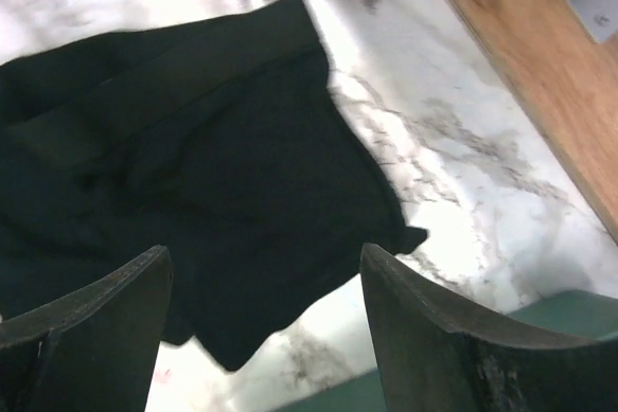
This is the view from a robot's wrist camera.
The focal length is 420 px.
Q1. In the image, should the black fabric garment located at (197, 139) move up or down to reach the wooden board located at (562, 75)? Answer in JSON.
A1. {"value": "up"}

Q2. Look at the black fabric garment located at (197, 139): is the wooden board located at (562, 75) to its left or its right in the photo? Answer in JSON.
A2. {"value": "right"}

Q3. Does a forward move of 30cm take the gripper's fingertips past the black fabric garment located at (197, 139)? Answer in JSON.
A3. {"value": true}

